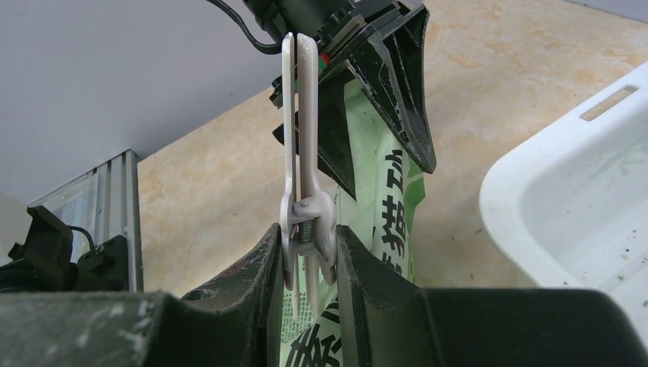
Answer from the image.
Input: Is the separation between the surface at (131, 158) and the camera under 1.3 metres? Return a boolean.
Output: true
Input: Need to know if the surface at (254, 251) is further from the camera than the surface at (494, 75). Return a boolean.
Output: false
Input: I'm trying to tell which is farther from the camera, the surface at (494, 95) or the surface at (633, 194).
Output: the surface at (494, 95)
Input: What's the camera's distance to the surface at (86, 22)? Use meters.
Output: roughly 0.470 metres
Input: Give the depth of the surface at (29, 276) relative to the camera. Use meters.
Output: roughly 0.291 metres
